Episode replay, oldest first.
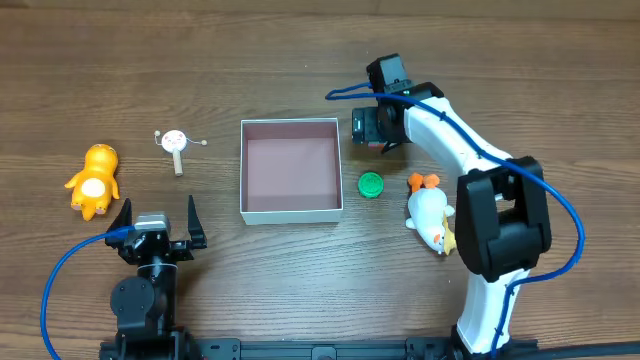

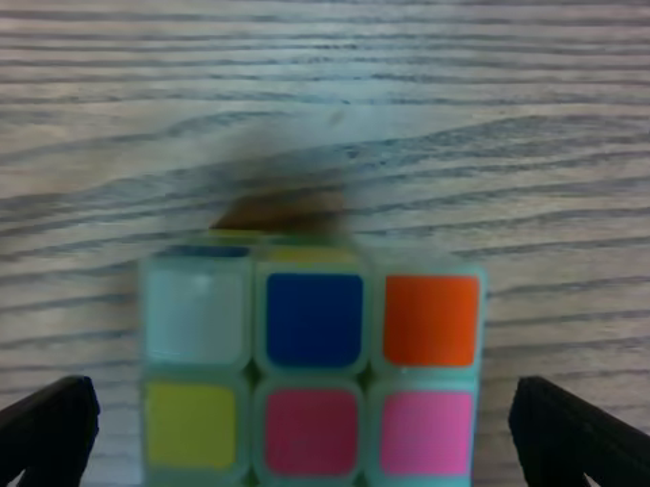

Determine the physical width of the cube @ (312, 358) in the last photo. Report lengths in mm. Something like 15 millimeters.
